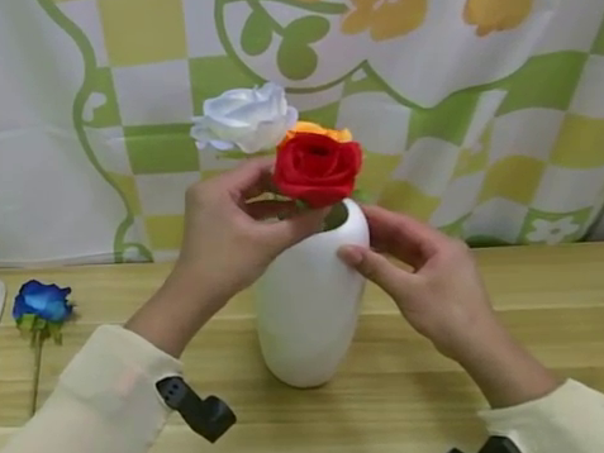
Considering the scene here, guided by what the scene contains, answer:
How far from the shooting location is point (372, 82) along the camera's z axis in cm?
60.9

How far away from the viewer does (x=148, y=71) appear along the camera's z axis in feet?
1.81

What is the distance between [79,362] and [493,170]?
20.66 inches

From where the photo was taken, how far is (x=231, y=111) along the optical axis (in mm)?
434

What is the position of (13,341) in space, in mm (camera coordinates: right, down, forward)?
(-325, 148, 648)

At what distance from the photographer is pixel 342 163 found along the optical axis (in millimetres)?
386

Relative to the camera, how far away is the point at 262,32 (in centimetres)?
54.0

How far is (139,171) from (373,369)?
33.2 cm

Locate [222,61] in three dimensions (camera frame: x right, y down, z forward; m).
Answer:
(-0.072, -0.168, 0.557)

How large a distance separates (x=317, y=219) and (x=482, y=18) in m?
0.26

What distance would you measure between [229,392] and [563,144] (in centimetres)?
44.6

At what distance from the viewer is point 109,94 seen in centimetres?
55.8

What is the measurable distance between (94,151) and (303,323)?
0.963ft

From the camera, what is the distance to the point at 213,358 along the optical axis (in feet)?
2.14

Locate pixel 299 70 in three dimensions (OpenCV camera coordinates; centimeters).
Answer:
(-0.3, -15.7, 57.0)

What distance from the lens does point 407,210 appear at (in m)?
0.73

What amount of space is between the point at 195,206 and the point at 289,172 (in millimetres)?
71

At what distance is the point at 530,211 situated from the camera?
0.79 m
